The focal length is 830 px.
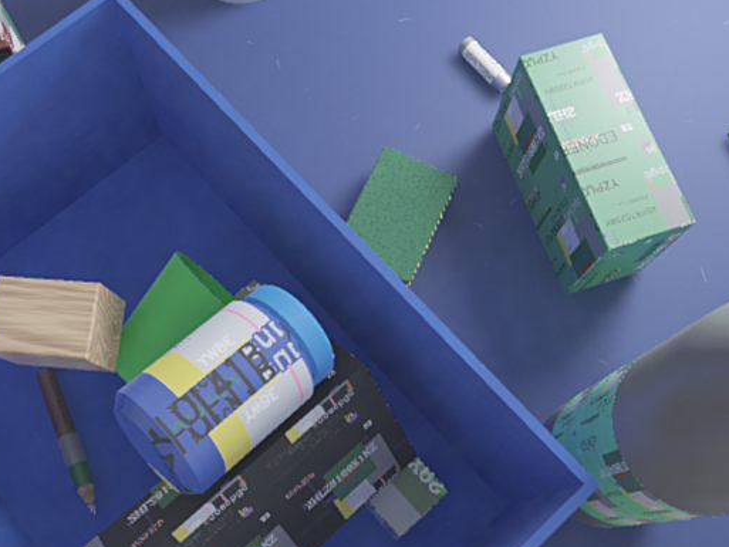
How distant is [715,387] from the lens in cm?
34.0

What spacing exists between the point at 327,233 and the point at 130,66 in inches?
7.59

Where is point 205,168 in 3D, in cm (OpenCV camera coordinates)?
(-11.4, -7.5, 59.2)

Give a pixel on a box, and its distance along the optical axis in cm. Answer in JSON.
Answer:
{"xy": [587, 165], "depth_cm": 54.4}

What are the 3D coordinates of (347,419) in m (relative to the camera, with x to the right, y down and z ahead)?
(-0.010, 0.081, 0.462)

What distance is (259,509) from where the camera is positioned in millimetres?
447

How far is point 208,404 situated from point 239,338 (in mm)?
37

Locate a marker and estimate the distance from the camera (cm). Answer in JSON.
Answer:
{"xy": [66, 434], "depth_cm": 54.4}

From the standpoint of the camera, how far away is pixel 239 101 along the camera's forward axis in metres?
0.652

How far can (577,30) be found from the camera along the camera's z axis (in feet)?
2.262

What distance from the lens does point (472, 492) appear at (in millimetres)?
561

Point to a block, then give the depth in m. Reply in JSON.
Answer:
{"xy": [54, 324], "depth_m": 0.454}

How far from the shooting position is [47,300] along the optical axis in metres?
0.458

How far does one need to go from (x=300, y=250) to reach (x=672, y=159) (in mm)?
310

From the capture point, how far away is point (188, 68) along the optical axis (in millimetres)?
464

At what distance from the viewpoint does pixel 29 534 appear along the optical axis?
1.753 feet

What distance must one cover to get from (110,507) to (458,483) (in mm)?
233
